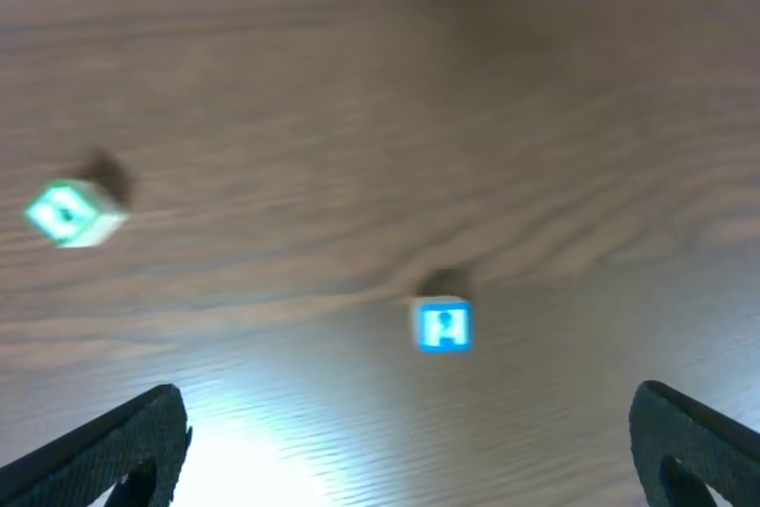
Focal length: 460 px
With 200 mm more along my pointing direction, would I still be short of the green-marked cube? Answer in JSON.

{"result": false}

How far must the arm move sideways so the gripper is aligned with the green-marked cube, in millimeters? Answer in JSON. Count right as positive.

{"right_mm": -187}

